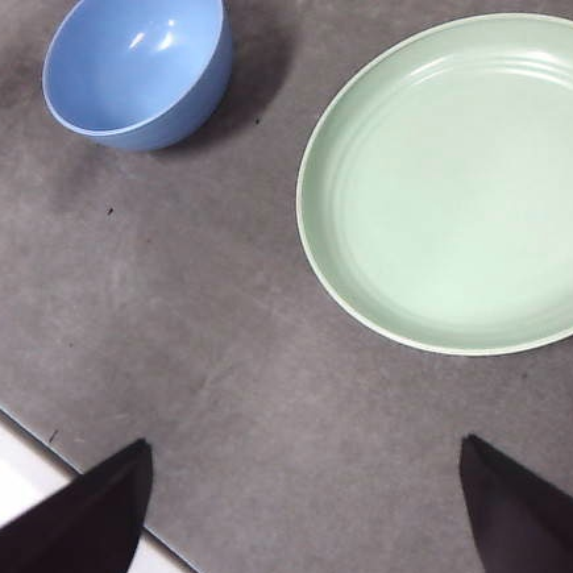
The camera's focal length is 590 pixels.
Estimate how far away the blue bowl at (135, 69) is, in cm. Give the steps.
True span ≈ 12.7 cm
Opposite edges: (44, 75), (229, 75)
Span in pixels = 229 - 44 = 185 px
Depth = focal length × true span / span in pixels = 590 × 12.7 / 185 = 40.5 cm
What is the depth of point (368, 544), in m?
0.303
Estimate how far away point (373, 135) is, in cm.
36.5
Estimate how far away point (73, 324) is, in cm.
40.4
